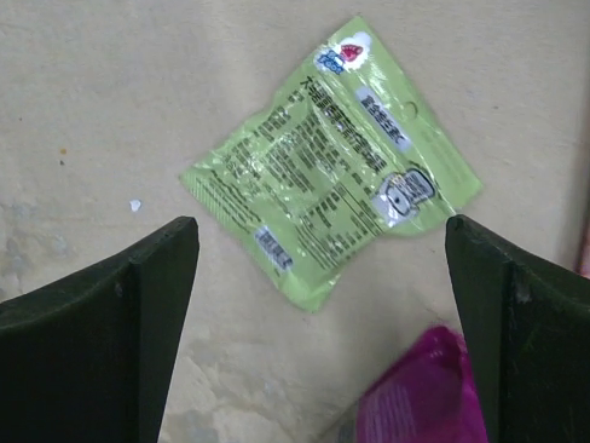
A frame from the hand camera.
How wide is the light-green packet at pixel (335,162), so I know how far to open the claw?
10.1 centimetres

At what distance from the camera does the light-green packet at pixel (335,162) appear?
20.0 centimetres

